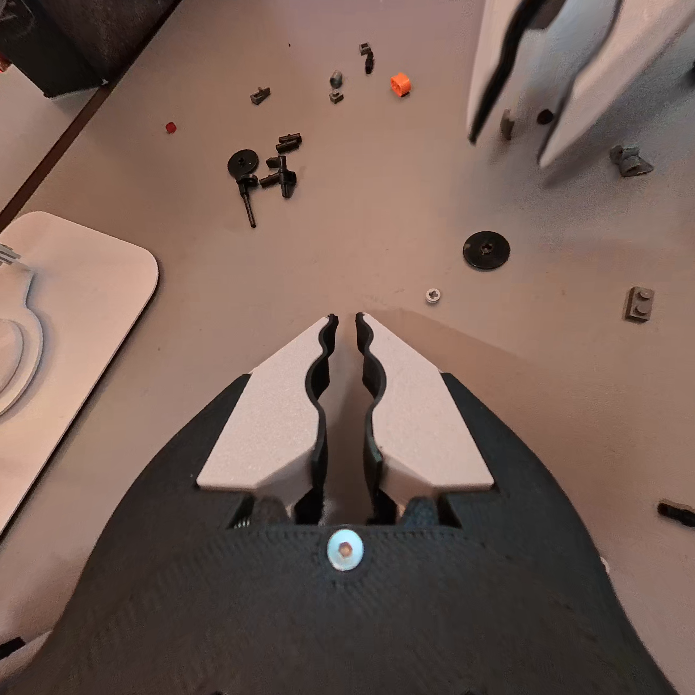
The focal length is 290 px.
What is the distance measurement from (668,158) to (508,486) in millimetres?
216

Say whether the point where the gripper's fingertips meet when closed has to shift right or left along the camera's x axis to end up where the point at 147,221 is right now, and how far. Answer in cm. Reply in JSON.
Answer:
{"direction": "left", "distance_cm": 15.0}

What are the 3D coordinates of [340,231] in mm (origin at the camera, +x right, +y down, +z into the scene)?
(-4, -73, 185)

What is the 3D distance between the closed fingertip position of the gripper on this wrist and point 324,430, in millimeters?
85

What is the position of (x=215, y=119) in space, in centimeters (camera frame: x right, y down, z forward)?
(-10.8, -18.5, 23.7)

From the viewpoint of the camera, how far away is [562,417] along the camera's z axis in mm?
133

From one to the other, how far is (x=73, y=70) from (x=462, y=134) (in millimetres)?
355

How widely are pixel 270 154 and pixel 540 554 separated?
0.259 metres

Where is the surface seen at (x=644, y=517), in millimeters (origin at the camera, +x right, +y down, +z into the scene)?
(120, 69, 118)

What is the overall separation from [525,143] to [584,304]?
10.9 centimetres

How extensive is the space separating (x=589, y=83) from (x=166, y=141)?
28.2 cm

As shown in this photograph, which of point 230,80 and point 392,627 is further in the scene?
point 230,80

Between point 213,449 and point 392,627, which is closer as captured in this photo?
point 392,627

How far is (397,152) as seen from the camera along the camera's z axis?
195mm

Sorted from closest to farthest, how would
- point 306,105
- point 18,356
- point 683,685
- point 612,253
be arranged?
1. point 683,685
2. point 612,253
3. point 18,356
4. point 306,105

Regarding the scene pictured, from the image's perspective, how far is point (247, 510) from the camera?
6.0 centimetres

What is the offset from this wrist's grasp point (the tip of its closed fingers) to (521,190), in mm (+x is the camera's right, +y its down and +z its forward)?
(101, -76, 18)

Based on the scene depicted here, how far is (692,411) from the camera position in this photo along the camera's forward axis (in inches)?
4.93

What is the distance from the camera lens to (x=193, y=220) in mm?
210

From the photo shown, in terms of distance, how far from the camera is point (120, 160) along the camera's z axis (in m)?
0.244

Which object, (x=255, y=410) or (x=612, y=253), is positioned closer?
(x=255, y=410)

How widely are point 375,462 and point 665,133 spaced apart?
0.245 metres

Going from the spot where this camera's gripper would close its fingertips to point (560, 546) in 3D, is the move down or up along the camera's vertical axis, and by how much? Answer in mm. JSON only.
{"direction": "down", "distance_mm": 52}

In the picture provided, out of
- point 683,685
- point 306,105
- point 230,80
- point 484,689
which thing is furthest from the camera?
point 230,80

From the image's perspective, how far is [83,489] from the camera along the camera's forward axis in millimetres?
165

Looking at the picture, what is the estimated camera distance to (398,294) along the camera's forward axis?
0.166 meters

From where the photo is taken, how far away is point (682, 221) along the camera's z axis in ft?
0.488
